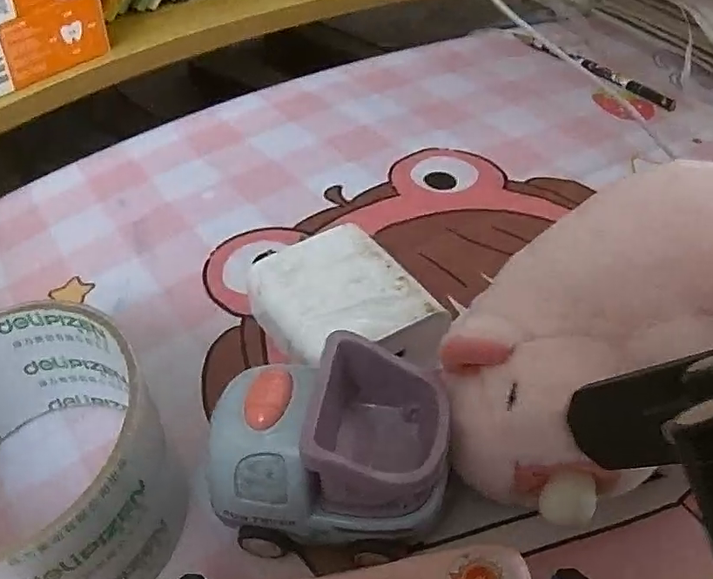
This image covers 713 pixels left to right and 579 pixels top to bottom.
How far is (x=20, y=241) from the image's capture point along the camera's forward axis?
0.876ft

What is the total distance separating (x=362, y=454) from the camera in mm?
141

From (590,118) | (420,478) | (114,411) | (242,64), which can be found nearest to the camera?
(420,478)

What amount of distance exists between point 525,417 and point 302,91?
0.863 ft

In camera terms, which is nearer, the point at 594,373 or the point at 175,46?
the point at 594,373

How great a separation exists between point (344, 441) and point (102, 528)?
0.192 ft

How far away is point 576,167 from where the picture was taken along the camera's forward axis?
288 mm

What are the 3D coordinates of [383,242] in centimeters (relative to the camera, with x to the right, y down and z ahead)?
(1.0, -1.8, 24.8)

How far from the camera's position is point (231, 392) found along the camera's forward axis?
0.490 feet

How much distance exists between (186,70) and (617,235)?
477mm

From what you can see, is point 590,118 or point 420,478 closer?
point 420,478

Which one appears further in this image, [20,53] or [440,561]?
[20,53]

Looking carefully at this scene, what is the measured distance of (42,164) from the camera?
0.41 metres

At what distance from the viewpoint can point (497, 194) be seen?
0.891 feet

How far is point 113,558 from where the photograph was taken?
13.7 centimetres

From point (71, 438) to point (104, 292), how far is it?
0.07 metres

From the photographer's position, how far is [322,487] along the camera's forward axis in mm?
138

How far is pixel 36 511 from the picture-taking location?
167 mm

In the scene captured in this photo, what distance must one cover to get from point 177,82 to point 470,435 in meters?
0.46

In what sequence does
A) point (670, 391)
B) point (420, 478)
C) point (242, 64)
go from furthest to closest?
point (242, 64) > point (420, 478) > point (670, 391)

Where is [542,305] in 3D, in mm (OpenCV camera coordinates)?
(42, 3, 143)

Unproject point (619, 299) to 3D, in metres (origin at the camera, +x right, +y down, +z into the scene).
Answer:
(0.057, 0.000, 0.134)

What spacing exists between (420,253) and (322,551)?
4.82 inches
